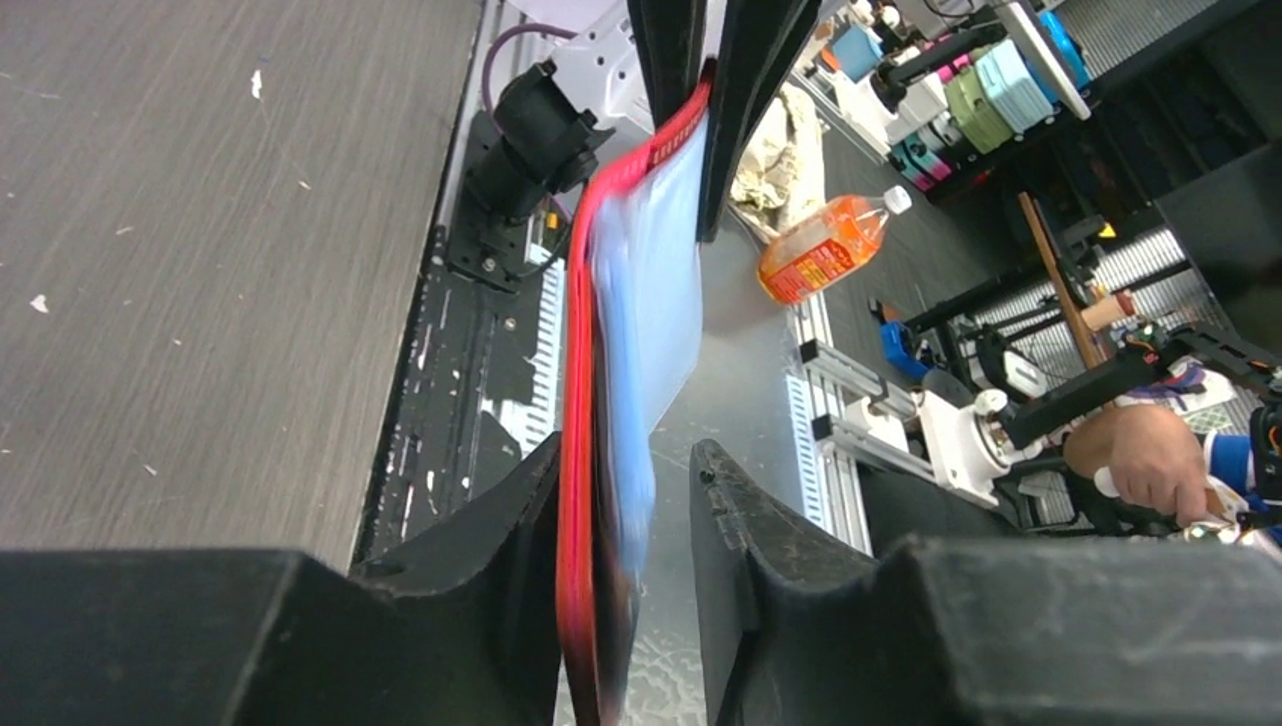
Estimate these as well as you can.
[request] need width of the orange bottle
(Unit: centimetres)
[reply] 8.5 cm
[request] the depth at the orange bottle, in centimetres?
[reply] 79.4 cm
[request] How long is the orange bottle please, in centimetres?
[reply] 20.5 cm
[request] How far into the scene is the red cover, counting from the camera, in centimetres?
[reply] 13.0 cm
